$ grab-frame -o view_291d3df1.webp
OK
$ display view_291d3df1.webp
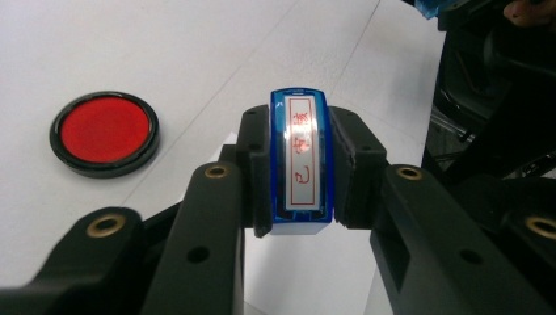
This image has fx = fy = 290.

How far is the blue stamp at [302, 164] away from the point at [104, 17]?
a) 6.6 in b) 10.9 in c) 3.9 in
b
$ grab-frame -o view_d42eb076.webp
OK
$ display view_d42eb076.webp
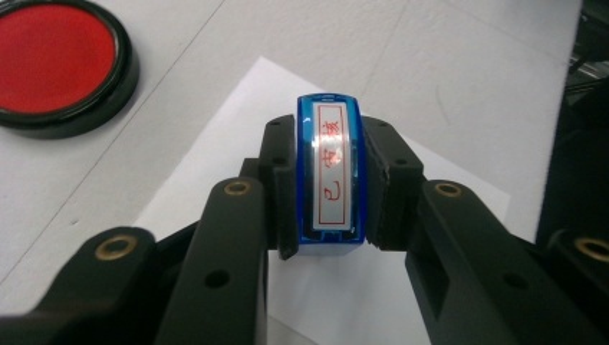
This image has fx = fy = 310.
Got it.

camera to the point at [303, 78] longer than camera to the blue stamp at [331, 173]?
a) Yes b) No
a
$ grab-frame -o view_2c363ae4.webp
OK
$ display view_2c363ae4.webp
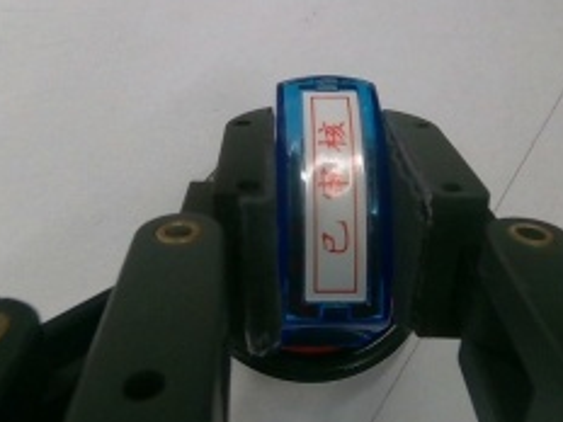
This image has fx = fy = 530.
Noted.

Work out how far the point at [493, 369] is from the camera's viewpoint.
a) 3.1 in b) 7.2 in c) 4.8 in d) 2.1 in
a
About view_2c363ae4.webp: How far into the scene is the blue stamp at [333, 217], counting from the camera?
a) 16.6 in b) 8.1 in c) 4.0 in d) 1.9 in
c
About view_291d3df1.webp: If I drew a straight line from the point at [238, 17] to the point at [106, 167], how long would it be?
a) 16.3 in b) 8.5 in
b
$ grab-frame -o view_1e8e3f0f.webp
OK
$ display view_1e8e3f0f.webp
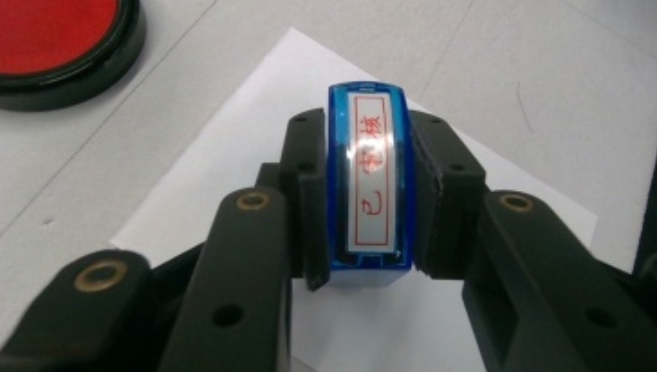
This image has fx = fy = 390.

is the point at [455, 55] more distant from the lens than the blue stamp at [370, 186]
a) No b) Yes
b
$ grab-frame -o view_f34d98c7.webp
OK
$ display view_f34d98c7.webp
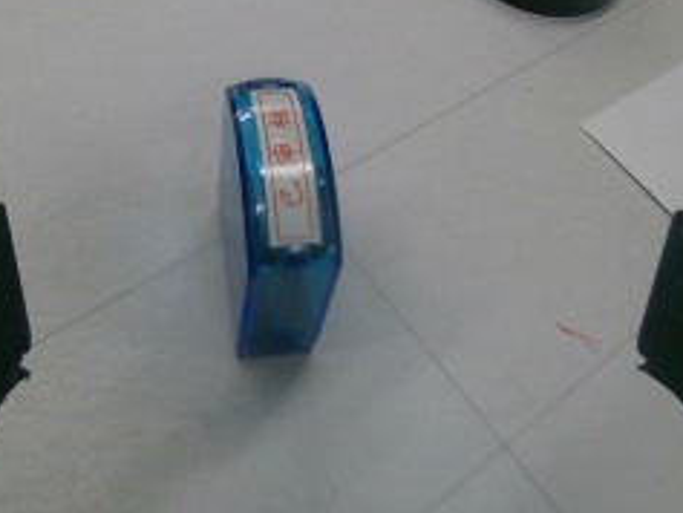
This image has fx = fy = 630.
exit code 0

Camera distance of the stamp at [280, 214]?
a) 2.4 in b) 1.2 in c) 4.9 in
c
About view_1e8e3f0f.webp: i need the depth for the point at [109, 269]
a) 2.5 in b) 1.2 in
a
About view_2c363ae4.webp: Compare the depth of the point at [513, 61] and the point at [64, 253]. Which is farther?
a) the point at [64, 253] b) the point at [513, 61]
b
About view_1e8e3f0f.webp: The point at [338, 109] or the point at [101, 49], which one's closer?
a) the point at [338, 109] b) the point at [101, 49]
a
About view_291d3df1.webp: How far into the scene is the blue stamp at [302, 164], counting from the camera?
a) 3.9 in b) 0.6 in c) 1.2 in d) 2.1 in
a
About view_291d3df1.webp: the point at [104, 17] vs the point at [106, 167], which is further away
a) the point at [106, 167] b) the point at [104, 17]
b
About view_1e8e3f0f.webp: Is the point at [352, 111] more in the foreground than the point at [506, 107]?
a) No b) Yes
b
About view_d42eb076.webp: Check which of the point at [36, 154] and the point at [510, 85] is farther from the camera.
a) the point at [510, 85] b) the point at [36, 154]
a
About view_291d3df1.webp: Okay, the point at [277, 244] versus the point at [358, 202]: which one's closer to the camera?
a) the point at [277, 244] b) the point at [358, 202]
b
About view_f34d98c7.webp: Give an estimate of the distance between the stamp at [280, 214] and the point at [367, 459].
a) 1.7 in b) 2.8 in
b
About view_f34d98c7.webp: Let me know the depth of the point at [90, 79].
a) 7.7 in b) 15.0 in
a
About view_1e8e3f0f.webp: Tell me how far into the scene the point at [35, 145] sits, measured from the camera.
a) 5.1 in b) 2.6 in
a
